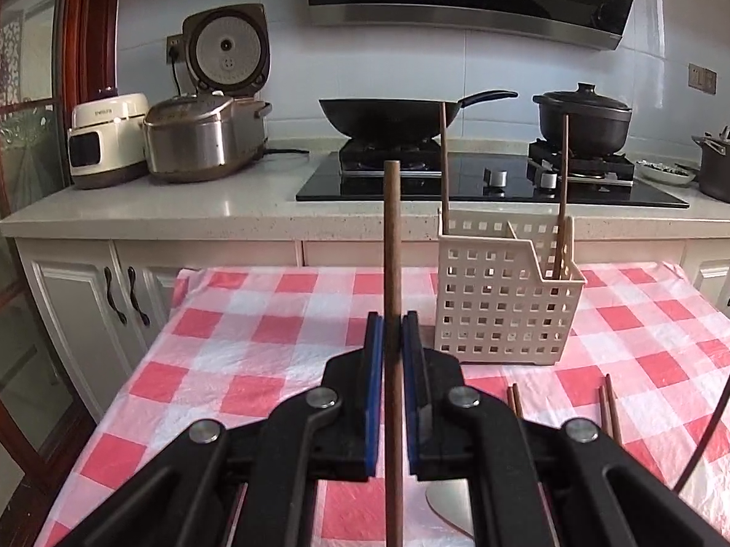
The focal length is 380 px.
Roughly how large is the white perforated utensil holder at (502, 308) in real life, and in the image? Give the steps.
Real size ≈ 15.9 cm
Edge pixels: (507, 363), (514, 213)
Size in pixels = √((514 − 507)² + (363 − 213)²) = 150 px
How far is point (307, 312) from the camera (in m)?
0.472
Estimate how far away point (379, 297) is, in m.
0.509
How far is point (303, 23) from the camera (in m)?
0.956
